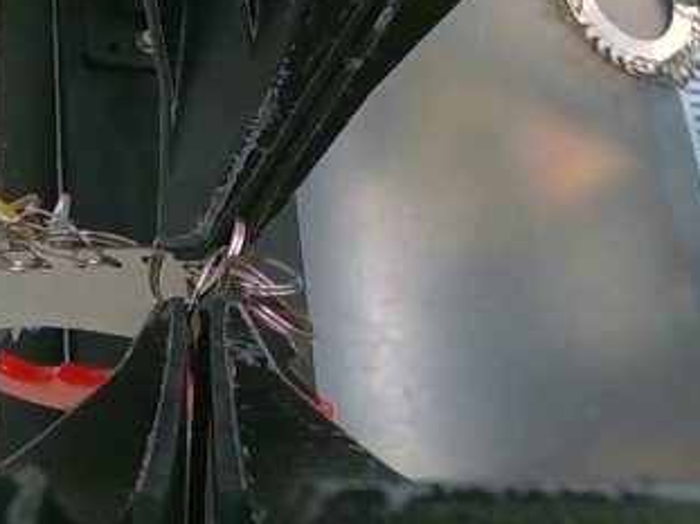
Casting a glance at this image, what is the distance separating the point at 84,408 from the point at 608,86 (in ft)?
2.01

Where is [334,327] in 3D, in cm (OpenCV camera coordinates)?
(-1.0, 3.5, 48.8)

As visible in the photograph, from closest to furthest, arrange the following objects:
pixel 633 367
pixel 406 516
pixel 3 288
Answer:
1. pixel 406 516
2. pixel 3 288
3. pixel 633 367

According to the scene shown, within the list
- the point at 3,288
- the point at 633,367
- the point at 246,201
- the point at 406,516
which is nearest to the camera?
the point at 406,516

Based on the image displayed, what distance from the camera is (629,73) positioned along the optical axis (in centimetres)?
66.5

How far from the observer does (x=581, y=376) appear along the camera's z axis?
0.57m

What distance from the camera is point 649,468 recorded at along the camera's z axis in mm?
577

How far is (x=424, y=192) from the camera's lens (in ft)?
1.78

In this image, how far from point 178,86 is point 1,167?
0.29 m

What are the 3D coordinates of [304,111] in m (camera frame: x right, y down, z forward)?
(-0.008, -0.025, 0.144)

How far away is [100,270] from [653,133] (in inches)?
22.13

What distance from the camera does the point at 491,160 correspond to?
577 millimetres

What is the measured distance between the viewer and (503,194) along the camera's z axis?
0.58 meters

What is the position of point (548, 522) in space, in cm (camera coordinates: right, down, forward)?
(0.7, 1.0, 3.5)

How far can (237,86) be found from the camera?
0.475 ft

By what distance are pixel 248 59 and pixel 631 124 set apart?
554mm

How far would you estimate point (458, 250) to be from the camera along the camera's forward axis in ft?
1.79

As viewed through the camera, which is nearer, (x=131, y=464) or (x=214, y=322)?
(x=131, y=464)

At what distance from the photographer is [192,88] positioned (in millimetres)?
154

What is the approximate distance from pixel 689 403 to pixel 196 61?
52.9cm

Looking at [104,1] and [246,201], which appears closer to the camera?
[246,201]

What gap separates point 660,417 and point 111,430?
554 mm
